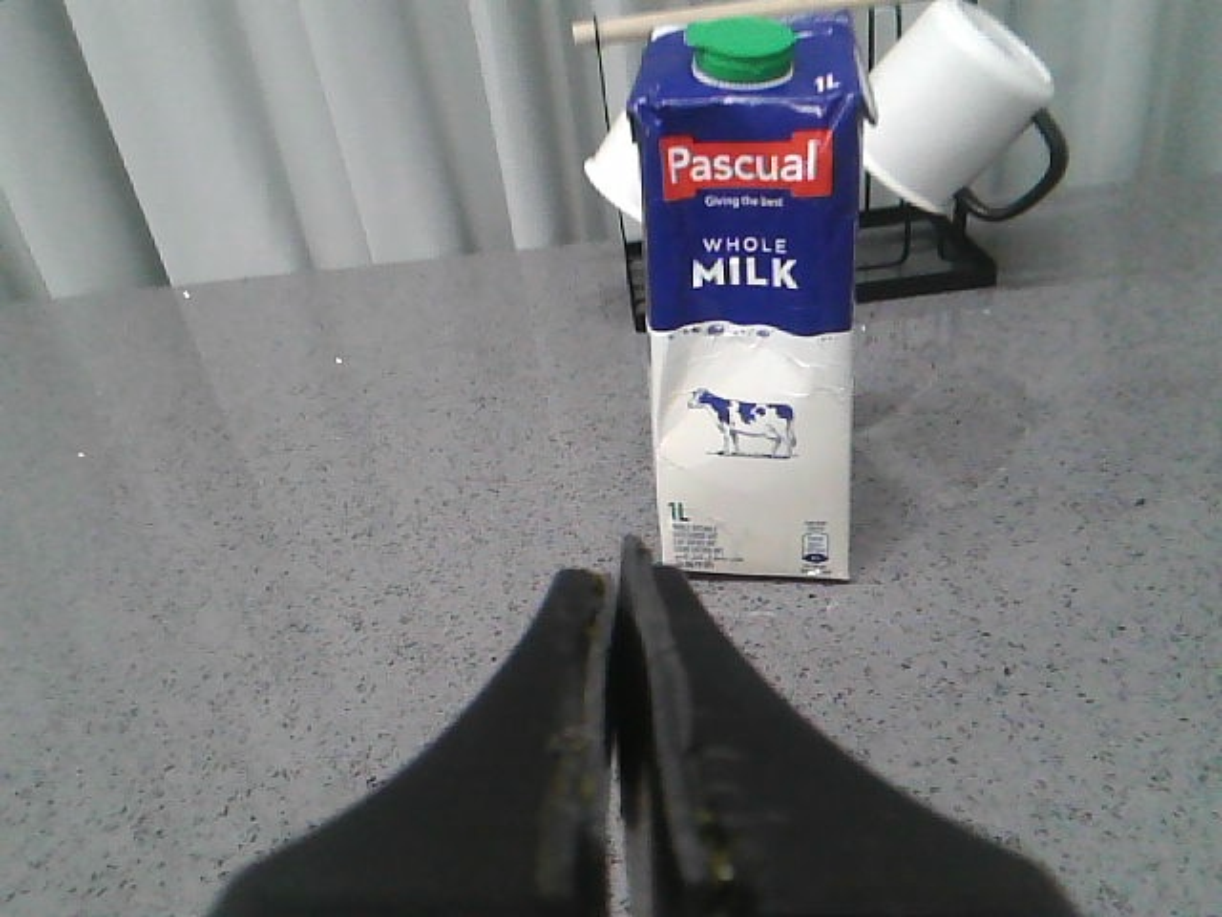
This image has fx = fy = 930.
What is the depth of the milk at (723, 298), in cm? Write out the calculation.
Actual size: about 6.7 cm
Edges: (650, 298), (852, 298)
Apparent size = 852 - 650 = 202 px
Distance = focal length * actual size / apparent size = 930 * 6.7 / 202 = 30.8 cm
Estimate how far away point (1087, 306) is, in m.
0.540
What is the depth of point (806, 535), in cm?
36.0
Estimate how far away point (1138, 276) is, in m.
0.564
